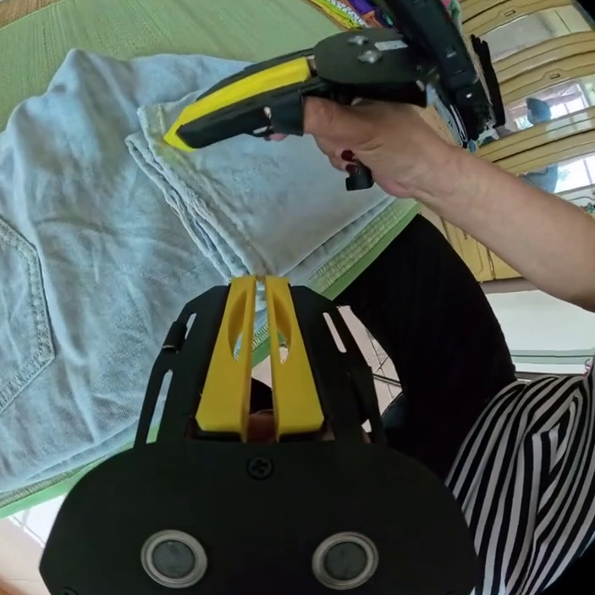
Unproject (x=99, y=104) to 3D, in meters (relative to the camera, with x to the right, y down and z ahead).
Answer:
(-0.242, -0.250, 0.167)

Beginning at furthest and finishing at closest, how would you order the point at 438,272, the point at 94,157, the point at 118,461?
the point at 438,272
the point at 94,157
the point at 118,461

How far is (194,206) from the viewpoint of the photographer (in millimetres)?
241

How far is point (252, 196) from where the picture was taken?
0.910ft

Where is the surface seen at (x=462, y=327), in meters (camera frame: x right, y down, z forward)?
(0.341, 0.061, 0.427)

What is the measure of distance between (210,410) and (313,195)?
0.32m

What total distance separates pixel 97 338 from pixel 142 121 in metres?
0.27

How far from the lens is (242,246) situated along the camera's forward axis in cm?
26.4

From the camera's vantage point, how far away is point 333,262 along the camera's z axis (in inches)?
14.05

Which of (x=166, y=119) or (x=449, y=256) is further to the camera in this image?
(x=449, y=256)

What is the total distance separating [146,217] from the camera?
21.7cm

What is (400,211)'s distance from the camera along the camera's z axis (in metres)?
0.48

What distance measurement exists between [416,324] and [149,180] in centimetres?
52.7

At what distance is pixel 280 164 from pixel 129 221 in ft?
0.69

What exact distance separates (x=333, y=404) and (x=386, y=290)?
47.2 cm

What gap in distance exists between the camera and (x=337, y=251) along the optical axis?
354 mm

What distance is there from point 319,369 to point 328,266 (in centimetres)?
28.3

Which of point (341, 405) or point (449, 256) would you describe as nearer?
point (341, 405)

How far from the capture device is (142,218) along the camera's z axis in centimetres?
21.5

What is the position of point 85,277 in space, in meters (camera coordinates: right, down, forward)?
(-0.216, -0.020, 0.179)

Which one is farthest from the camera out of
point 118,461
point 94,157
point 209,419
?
point 94,157

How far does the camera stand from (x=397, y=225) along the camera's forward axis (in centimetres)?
46.7

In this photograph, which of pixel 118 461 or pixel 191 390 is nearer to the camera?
pixel 118 461
